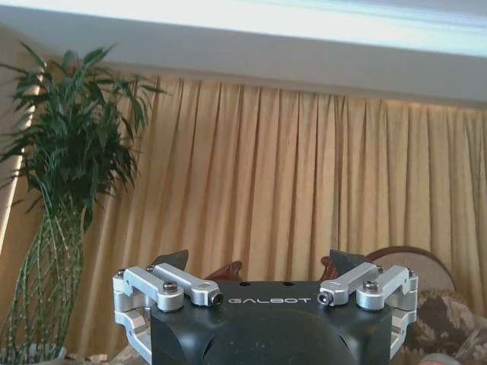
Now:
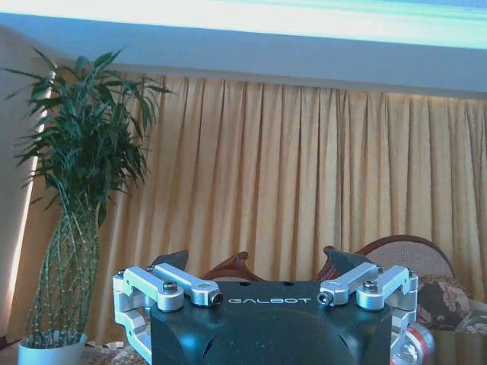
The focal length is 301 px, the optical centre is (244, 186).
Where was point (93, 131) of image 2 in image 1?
[81, 130]
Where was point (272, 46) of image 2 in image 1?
[271, 48]
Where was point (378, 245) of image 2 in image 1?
[377, 256]
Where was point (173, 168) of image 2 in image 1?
[165, 172]
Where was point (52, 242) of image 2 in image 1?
[32, 248]
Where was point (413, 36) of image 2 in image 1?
[416, 42]
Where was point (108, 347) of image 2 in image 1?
[91, 360]
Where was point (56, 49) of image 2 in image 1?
[45, 45]
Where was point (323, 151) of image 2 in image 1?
[321, 158]
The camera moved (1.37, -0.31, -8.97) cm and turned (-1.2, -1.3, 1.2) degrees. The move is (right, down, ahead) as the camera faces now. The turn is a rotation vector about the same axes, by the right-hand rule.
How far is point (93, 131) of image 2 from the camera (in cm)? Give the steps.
In image 1: (81, 130)
Lens distortion: small
Without the rotation = (81, 130) rotated by (1.2, 1.3, -1.2) degrees = (88, 127)
Parallax in x = 88 − 93 = -5 px, too small to triangulate
Depth by eye ≈ 177.2 cm
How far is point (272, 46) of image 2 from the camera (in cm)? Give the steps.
In image 1: (271, 48)
Lens distortion: small
Without the rotation = (271, 48) rotated by (1.2, 1.3, -1.2) degrees = (275, 39)
Parallax in y = 39 − 46 = -7 px, too small to triangulate
Depth by eye ≈ 200.9 cm
